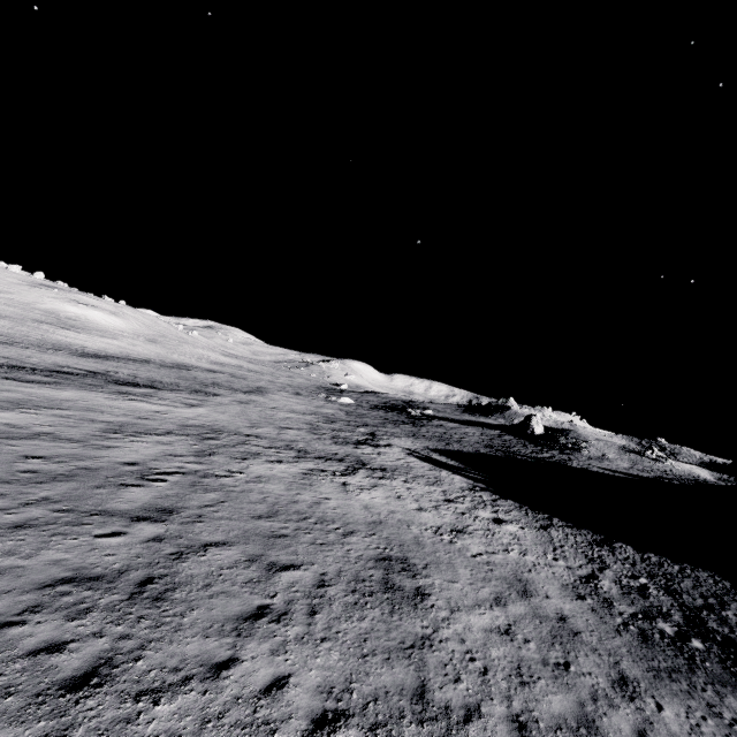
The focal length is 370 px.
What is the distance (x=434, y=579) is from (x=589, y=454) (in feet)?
157

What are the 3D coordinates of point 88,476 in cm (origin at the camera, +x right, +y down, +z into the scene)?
(-1033, 397, 1358)

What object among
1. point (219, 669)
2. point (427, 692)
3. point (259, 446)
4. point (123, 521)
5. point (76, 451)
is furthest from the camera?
point (259, 446)

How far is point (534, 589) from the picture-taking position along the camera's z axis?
14.1 meters

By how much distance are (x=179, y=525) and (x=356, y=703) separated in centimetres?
765

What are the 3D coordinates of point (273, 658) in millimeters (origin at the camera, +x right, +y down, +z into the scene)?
(-1987, 6057, 7707)

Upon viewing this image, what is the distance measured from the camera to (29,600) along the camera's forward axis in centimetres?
750

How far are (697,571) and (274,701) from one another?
885 inches

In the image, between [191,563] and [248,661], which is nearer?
[248,661]

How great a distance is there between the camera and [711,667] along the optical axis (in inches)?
459

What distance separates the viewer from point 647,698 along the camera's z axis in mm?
9531

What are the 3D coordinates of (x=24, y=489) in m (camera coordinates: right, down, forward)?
(-10.75, 3.80, 11.52)

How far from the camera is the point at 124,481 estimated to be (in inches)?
548

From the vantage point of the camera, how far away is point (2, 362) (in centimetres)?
2864

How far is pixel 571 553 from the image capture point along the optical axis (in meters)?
18.9

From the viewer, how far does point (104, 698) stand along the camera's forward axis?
19.7 ft

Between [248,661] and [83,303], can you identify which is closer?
[248,661]

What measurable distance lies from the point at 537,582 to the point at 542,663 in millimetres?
5356

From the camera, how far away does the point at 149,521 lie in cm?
1166

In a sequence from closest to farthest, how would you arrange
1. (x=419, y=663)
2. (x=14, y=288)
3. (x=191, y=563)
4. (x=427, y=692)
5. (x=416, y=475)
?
(x=427, y=692) < (x=419, y=663) < (x=191, y=563) < (x=416, y=475) < (x=14, y=288)

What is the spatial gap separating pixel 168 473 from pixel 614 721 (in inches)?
645

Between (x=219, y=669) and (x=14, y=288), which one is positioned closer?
(x=219, y=669)

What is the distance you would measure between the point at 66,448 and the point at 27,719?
42.1 ft
